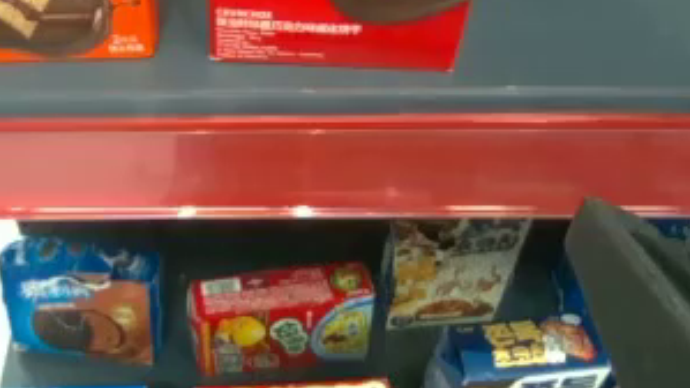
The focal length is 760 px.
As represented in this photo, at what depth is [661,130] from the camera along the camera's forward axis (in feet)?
0.982

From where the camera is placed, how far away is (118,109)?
0.269m

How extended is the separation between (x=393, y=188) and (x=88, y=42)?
4.98 inches

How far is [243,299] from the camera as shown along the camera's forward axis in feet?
1.903

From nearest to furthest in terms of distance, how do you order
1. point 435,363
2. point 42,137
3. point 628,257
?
1. point 628,257
2. point 42,137
3. point 435,363

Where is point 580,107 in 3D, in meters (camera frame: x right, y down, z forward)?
(0.084, -0.031, 0.297)

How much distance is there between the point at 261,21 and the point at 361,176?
0.067 metres

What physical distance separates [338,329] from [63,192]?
36.1cm

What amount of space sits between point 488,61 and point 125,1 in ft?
0.453

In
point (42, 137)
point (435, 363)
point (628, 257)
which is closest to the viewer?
point (628, 257)

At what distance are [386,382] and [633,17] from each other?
322mm

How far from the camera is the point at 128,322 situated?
585 mm

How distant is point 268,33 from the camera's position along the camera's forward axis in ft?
0.926

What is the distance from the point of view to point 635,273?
11.4cm

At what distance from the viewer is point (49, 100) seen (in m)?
0.263

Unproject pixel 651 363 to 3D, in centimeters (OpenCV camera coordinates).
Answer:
(4.1, 2.3, 11.0)

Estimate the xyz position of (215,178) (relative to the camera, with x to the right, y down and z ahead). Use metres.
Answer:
(-0.048, -0.006, 0.282)

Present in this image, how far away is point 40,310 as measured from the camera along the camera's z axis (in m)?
0.576

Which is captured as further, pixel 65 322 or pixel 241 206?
pixel 65 322

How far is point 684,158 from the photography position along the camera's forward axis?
1.009ft

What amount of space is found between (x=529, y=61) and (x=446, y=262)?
33.4 centimetres

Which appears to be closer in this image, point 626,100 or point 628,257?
point 628,257

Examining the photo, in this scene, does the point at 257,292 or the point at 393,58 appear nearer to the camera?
the point at 393,58
